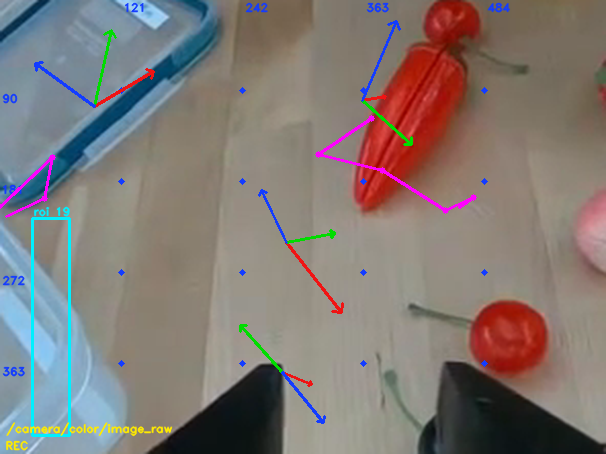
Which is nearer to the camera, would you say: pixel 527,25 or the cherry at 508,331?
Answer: The cherry at 508,331.
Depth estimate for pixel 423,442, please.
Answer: 209 millimetres.
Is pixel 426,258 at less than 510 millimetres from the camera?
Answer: Yes.
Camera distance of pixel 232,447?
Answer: 73 millimetres.
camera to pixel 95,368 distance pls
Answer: 255 millimetres.
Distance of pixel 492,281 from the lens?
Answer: 248 millimetres.
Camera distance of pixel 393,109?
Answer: 283 millimetres.
